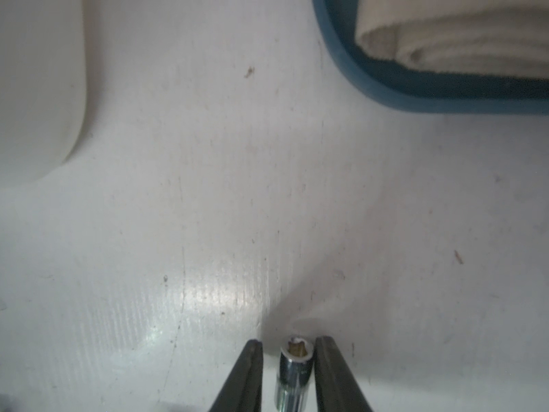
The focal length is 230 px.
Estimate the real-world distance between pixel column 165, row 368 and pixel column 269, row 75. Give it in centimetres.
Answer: 12.1 cm.
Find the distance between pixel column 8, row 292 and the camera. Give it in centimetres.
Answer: 10.3 cm.
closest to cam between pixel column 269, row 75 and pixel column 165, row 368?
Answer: Pixel column 269, row 75.
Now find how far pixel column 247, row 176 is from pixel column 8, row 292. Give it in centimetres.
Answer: 12.7 cm.
